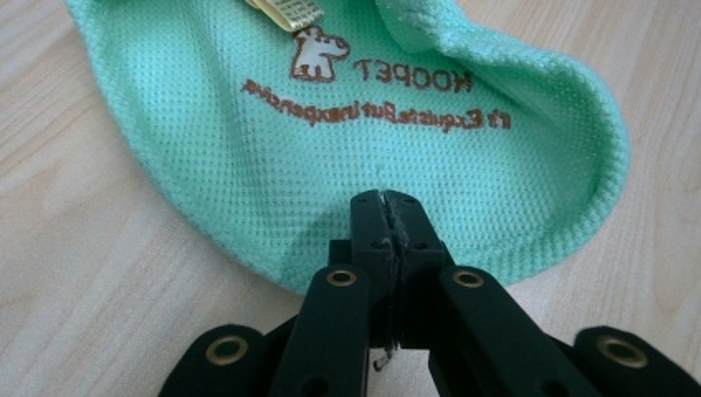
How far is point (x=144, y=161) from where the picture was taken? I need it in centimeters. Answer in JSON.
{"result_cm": 11}
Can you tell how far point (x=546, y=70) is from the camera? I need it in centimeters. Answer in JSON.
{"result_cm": 11}
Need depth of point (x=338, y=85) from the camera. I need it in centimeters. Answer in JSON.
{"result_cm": 13}
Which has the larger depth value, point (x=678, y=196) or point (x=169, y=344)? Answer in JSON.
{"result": "point (x=678, y=196)"}
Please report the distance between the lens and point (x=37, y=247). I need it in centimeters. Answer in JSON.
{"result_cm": 10}
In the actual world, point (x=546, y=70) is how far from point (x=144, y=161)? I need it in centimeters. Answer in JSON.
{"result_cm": 12}
